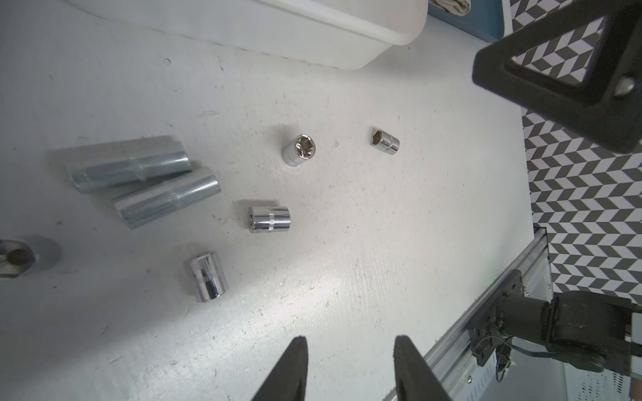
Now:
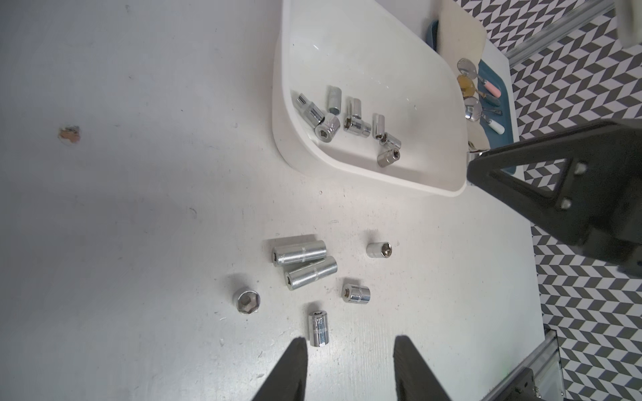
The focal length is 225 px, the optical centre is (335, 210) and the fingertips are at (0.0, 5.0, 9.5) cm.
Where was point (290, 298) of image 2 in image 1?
[143, 241]
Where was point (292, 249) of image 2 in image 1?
[109, 160]
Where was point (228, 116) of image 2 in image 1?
out of view
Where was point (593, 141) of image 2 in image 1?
out of view
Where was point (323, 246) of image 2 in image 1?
[179, 151]
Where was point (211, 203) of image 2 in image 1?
out of view
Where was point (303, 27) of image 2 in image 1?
out of view
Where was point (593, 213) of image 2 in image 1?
out of view
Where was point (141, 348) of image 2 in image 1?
out of view
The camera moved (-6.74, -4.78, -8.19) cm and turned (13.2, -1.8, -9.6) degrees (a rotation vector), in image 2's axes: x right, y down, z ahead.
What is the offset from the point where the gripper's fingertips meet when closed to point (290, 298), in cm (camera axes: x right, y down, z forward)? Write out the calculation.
Match in image 1: (143, 241)
Lens distortion: small
Without the rotation = (143, 241) rotated by (-13.2, 1.8, 9.6) degrees = (140, 261)
Shift in x = 140 - 290 = -150 px
Pixels from centre = 140 - 335 = -195 px
Depth = (focal length * move right - pixels from centre * move ahead) / shift = (225 * (-6.74) - (-195) * (-8.19)) / (-150) = (-1516.5 - 1597.05) / (-150) = -3113.55 / (-150) = 20.8 cm
Right of the camera: about -4.2 cm
Down from the camera: about 7.6 cm
From the fingertips = (right, down, depth) - fingertips = (-4.2, 7.6, 20.8) - (0.0, 5.0, 9.5) = (-4.2, 2.6, 11.3) cm
Is that point where the fingertips would close? no
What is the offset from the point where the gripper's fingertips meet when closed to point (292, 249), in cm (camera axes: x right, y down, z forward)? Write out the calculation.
Match in image 1: (109, 160)
Lens distortion: small
Without the rotation = (109, 160) rotated by (-13.2, 1.8, 9.6) degrees = (138, 179)
Shift in x = 138 - 292 = -154 px
Pixels from centre = 138 - 335 = -197 px
Depth = (focal length * move right - pixels from centre * move ahead) / shift = (225 * (-6.74) - (-197) * (-8.19)) / (-154) = (-1516.5 - 1613.43) / (-154) = -3129.93 / (-154) = 20.3 cm
Right of the camera: about -3.9 cm
Down from the camera: about 3.3 cm
From the fingertips = (right, down, depth) - fingertips = (-3.9, 3.3, 20.3) - (0.0, 5.0, 9.5) = (-3.9, -1.7, 10.8) cm
Is that point where the fingertips would close? no
